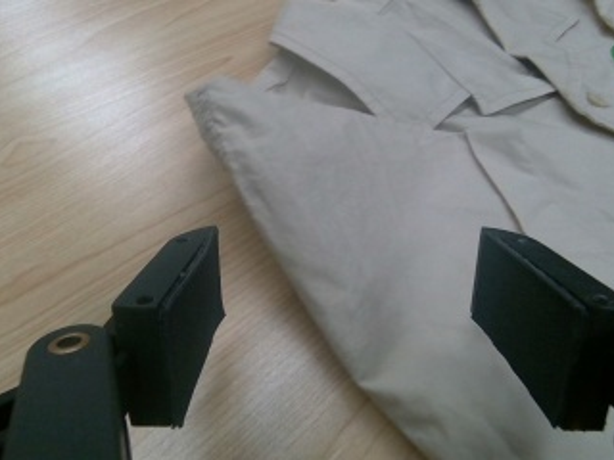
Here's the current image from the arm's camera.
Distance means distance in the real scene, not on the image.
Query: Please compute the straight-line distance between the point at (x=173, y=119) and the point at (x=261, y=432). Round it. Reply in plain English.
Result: They're about 13 centimeters apart.
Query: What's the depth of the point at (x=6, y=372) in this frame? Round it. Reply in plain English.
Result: 11 centimeters, roughly.
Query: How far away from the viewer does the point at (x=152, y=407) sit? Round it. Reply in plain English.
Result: About 7 centimeters.
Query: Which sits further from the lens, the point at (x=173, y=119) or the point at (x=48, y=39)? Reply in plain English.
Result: The point at (x=48, y=39) is further.
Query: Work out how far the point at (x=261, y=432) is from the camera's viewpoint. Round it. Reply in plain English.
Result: That's 11 centimeters.
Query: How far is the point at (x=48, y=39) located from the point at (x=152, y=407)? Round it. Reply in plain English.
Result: Straight line: 22 centimeters.
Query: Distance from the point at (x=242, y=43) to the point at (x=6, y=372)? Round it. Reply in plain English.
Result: approx 18 centimeters
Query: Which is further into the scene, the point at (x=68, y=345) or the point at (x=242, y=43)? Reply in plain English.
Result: That's the point at (x=242, y=43).
